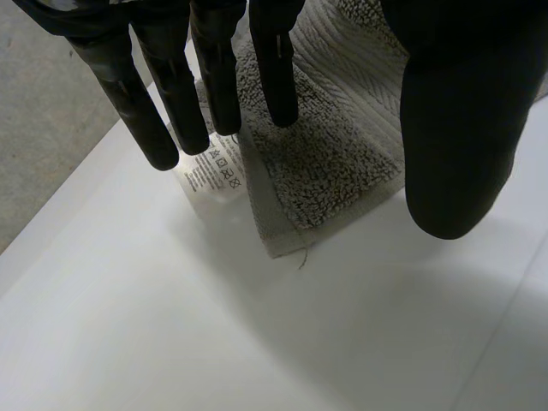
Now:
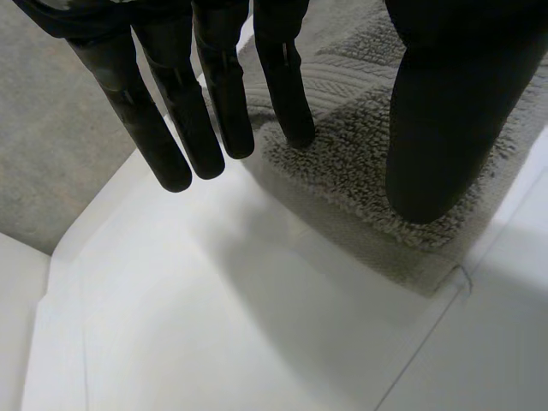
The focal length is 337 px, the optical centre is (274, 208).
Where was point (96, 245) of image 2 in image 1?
[12, 303]
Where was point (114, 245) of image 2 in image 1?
[32, 307]
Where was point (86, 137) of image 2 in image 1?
[7, 166]
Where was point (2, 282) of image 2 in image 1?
out of view
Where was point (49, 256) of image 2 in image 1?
out of view
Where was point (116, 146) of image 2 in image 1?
[45, 175]
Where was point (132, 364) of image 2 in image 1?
out of view
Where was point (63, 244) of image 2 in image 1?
out of view
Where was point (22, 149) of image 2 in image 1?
out of view
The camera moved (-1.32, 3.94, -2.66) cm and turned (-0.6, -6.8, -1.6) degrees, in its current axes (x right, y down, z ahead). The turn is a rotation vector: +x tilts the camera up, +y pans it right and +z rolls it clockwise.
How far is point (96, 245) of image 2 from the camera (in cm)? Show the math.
Same point in image 1: (12, 303)
Lens distortion: small
Corrected for the turn = (12, 303) rotated by (0.6, 6.8, 1.6) degrees = (69, 286)
Parallax in y = 286 − 245 = 41 px
Pixels from centre = 286 − 208 = 78 px
Depth = (focal length × move down − pixels from centre × move ahead) ÷ parallax = (337 × 3.94 − 78 × (-2.66)) ÷ 41 = (1327.78 − (-207.48)) ÷ 41 = 1535.26 ÷ 41 = 37.4 cm
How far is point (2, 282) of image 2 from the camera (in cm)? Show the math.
Same point in image 1: out of view, so can't triangulate
Depth ≈ 38.3 cm
